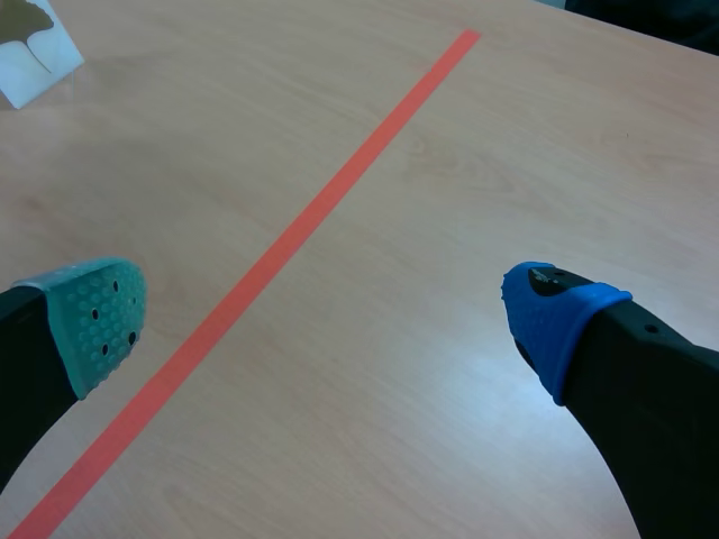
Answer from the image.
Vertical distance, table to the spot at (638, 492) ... 8.6 in
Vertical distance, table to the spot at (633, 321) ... 9.1 in
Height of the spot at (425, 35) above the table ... 0.0 in
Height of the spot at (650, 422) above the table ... 9.0 in
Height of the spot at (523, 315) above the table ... 8.1 in
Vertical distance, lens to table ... 11.8 in
